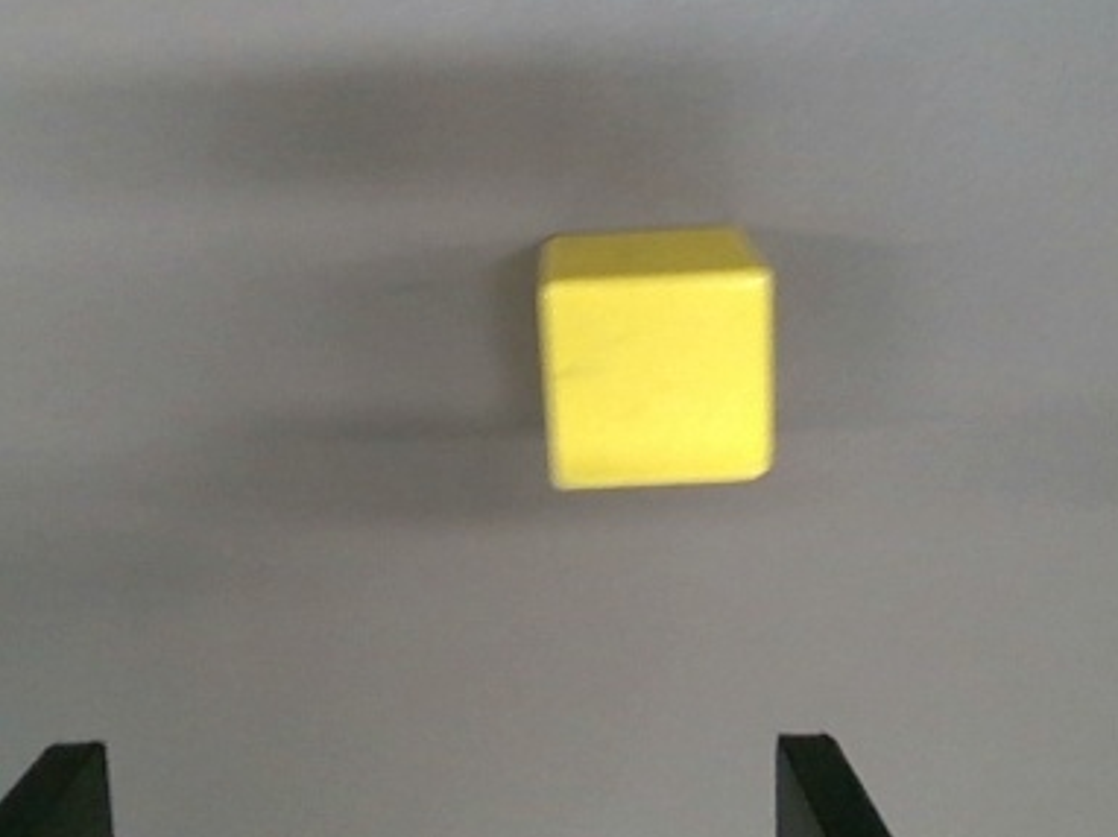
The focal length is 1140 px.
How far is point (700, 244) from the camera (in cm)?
27.6
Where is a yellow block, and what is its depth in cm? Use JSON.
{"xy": [651, 314], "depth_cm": 25.1}
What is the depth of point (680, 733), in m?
0.34
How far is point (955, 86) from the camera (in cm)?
27.7
